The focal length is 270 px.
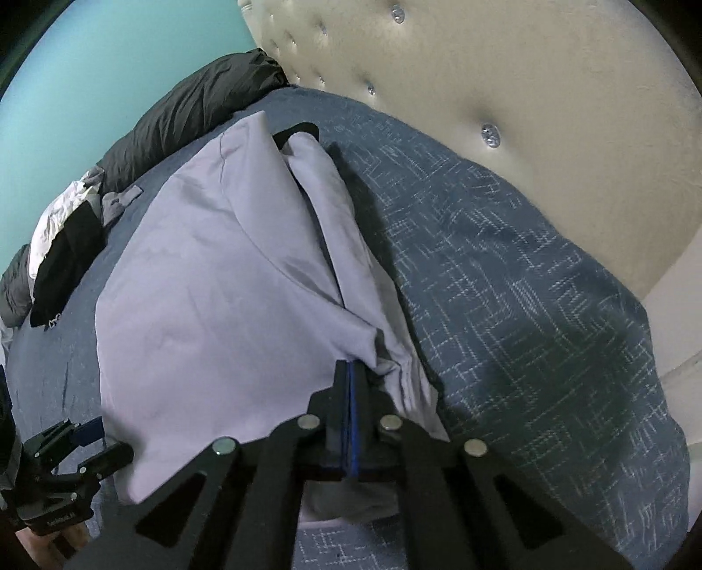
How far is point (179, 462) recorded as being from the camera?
116 millimetres

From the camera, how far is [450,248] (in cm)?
14.1

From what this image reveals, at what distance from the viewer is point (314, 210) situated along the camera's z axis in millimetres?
152

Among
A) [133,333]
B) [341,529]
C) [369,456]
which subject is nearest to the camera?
[369,456]

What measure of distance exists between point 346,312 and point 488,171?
146mm

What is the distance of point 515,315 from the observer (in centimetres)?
11.1

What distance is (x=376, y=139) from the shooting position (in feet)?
0.747

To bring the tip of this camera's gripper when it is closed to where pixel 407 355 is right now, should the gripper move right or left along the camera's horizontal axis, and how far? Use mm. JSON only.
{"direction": "right", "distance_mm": 23}

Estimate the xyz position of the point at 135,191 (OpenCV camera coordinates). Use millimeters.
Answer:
(-609, -311, 534)

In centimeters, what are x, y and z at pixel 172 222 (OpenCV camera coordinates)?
(-15.0, -6.6, 18.4)

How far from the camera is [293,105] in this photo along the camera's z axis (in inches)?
15.71

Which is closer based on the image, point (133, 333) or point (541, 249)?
point (541, 249)

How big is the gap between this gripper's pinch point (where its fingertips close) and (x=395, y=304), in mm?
40

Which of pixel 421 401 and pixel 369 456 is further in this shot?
pixel 421 401

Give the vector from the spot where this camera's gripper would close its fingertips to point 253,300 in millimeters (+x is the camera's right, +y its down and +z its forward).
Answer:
(-53, -37, 7)

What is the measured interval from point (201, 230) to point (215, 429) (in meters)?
0.131

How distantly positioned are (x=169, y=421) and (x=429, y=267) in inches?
7.10

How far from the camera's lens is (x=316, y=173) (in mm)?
158

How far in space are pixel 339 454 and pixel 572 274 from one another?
0.138 metres

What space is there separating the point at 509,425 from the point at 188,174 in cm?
31.0

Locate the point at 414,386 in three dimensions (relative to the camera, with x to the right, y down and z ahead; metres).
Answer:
(0.026, 0.035, 0.107)

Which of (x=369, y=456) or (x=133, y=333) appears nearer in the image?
(x=369, y=456)

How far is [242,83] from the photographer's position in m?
0.486

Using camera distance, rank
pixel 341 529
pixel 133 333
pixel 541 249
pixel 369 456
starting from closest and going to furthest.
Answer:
pixel 369 456
pixel 341 529
pixel 541 249
pixel 133 333

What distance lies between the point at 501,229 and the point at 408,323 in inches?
3.06

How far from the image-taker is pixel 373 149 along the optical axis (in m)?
0.218

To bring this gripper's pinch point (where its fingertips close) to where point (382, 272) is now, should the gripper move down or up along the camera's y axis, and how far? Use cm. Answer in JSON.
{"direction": "up", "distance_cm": 5.2}
